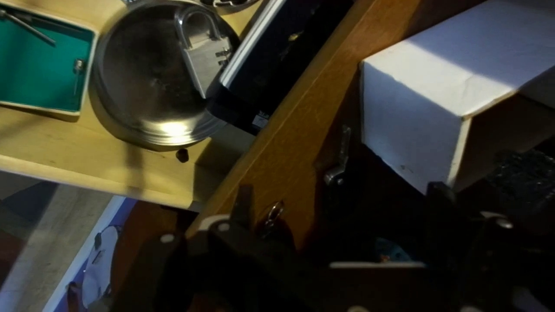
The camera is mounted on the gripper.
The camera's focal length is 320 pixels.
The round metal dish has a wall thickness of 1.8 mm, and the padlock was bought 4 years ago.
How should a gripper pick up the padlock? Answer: By its body or shackle, gently
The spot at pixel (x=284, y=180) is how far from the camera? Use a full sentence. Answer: The camera is separated from the spot at pixel (x=284, y=180) by 265 mm.
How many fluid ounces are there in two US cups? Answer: Two US cups hold 16 US fluid ounces.
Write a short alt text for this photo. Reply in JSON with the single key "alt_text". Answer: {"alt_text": "A dim, tilted view of a wooden surface with a padlock in a round metal dish, beside a darker area holding a white box"}
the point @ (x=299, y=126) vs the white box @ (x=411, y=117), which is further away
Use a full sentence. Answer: Ranking the point @ (x=299, y=126) and the white box @ (x=411, y=117) by depth, the farther comes out as the point @ (x=299, y=126).
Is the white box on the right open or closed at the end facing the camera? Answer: The end facing the camera is open.
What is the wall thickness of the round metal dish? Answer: 1.8 mm
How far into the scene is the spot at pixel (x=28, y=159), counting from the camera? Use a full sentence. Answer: The depth at the spot at pixel (x=28, y=159) is 217 mm.
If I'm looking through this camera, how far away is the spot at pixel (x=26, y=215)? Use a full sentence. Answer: Looking through the camera, the spot at pixel (x=26, y=215) is about 1479 mm away.
